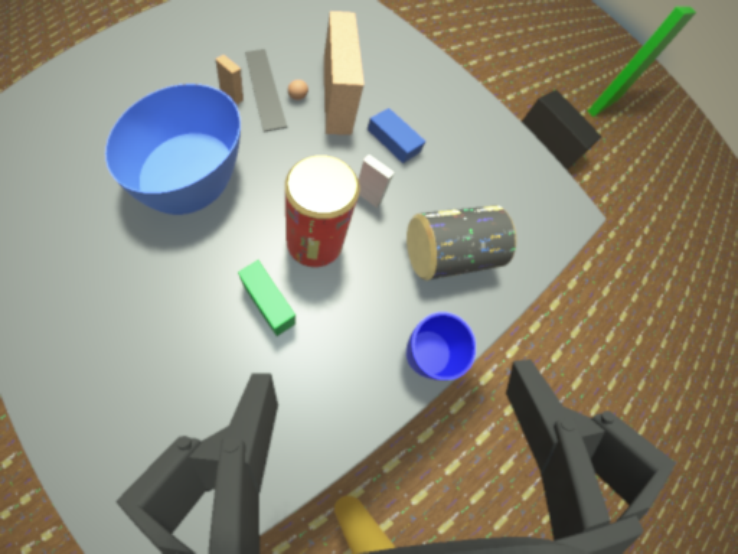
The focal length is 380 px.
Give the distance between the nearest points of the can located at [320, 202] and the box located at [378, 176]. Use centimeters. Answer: 5
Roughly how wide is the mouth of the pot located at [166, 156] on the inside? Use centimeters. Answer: 16
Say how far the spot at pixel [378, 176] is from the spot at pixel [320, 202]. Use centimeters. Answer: 12
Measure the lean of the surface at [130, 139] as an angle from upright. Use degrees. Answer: 12
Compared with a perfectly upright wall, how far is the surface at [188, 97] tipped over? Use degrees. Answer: 8
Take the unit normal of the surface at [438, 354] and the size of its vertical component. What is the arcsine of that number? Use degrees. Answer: 90
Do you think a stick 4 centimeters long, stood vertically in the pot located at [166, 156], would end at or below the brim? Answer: yes
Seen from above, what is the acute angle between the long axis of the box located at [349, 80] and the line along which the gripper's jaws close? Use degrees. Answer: 87
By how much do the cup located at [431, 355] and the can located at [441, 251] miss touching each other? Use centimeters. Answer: 4
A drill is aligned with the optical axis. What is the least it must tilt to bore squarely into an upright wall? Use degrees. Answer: 67
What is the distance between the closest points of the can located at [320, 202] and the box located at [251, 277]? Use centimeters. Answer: 4
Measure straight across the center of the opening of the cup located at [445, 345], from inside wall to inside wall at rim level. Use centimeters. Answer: 6
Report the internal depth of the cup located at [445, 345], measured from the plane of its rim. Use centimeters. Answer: 5
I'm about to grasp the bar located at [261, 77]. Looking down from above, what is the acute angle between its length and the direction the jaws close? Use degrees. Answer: 73
